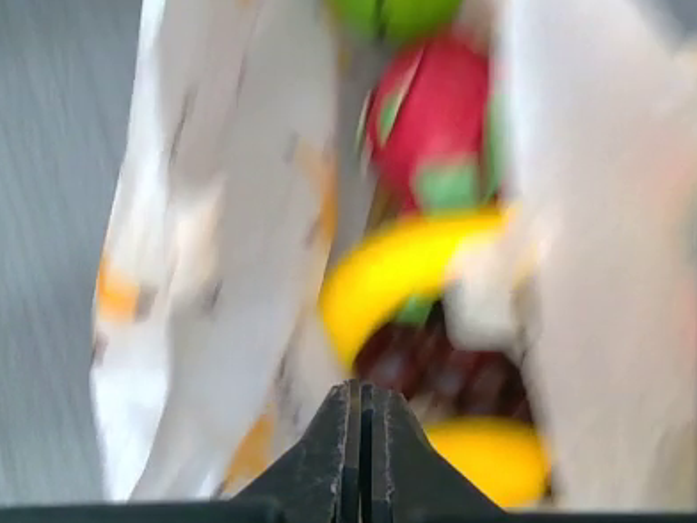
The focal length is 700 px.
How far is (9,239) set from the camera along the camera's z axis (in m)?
0.414

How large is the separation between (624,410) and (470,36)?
206 mm

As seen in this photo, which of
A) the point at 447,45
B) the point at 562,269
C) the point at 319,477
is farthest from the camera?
the point at 447,45

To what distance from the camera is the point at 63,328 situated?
0.401 meters

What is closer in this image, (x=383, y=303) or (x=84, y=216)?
(x=383, y=303)

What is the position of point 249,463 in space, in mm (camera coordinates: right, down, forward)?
(-37, 75, 255)

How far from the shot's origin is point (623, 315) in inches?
11.60

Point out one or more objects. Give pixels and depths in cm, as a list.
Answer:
- apple (434,109): 34.5 cm
- grapes (434,372): 34.1 cm
- banana (399,269): 31.0 cm

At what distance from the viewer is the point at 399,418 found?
0.119 metres

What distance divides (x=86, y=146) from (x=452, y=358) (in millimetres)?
257

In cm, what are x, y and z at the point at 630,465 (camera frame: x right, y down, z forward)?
(12.4, 8.9, 29.3)

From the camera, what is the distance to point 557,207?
10.83 inches

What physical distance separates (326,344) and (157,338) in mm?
106

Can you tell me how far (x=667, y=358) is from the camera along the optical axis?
0.311m

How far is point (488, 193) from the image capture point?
1.090 ft

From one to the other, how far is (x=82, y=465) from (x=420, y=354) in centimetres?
19.7

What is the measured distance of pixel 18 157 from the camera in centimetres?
42.9

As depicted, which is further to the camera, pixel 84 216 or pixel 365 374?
pixel 84 216
